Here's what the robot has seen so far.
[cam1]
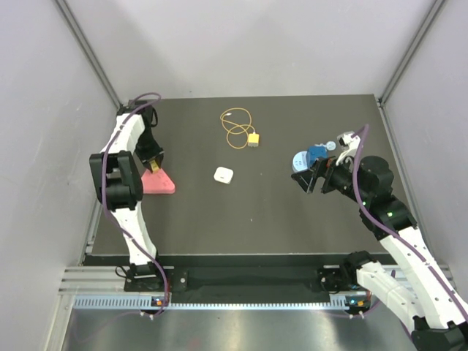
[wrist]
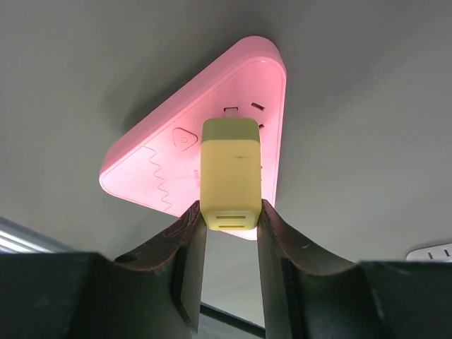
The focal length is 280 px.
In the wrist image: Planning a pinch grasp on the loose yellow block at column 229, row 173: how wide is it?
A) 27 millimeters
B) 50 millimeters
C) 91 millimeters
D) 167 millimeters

A

